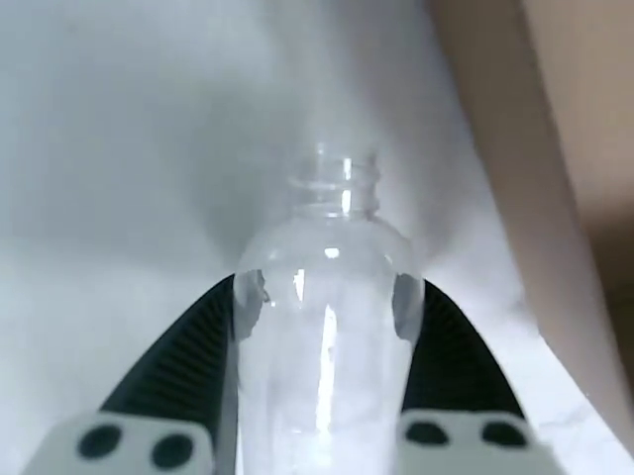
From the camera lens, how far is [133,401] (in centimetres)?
8.3

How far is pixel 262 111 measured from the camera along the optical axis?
109 mm

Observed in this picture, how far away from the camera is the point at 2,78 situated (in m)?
0.10

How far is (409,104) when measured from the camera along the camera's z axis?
4.29 inches

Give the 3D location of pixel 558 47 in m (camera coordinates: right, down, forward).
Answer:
(0.054, -0.044, 0.104)

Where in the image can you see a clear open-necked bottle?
[322,326]

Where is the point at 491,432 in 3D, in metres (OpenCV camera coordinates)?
(0.028, 0.033, 0.076)

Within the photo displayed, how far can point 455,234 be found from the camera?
12.3 cm

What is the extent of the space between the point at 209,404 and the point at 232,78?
72 mm

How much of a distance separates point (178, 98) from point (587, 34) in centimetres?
9.7

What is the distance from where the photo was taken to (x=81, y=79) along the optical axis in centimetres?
10.5

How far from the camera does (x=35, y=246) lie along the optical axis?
0.398 feet

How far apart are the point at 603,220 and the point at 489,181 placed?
34 millimetres

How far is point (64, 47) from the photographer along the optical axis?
0.10 metres

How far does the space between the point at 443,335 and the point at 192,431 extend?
5.9 cm
